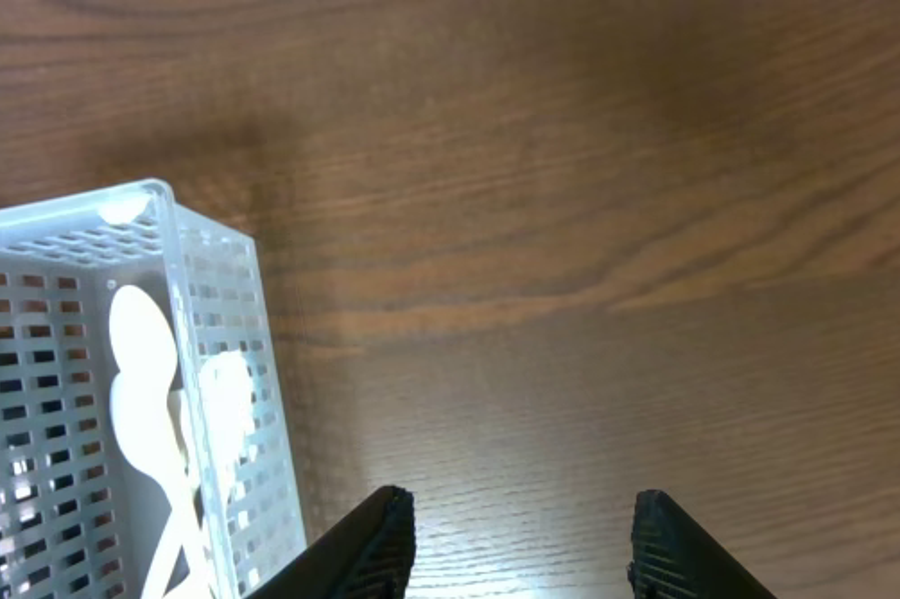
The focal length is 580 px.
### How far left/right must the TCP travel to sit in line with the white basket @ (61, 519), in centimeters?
23.8 cm left

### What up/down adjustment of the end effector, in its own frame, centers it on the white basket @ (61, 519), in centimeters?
14.6 cm down

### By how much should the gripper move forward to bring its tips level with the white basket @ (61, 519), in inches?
6.1 in

